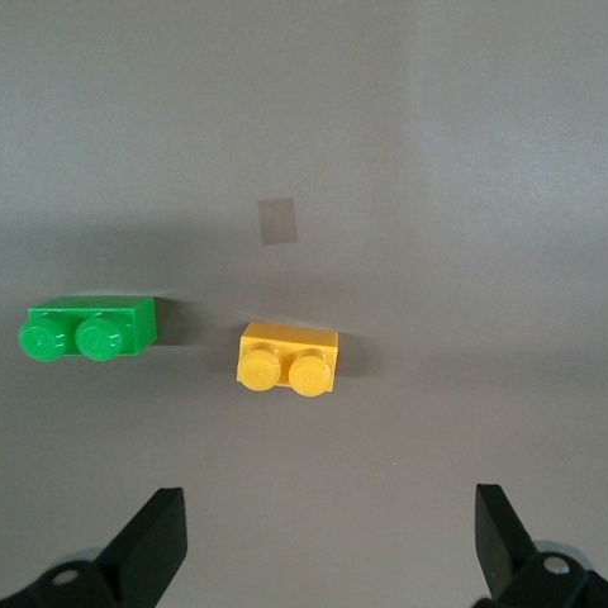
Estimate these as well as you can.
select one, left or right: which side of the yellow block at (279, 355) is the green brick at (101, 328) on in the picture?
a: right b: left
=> b
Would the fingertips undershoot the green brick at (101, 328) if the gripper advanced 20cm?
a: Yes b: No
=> b
